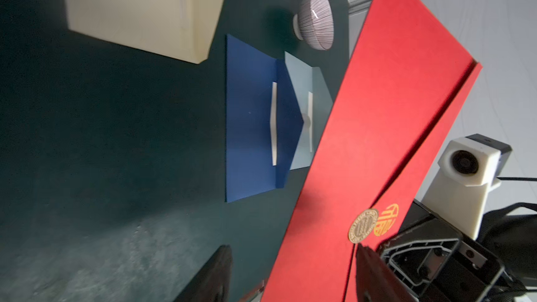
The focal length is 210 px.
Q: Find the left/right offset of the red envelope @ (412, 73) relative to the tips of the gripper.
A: Right 5.4 cm.
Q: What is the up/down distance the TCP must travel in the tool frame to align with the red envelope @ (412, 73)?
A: Up 7.0 cm.
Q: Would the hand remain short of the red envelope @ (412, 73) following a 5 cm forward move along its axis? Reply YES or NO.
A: NO.
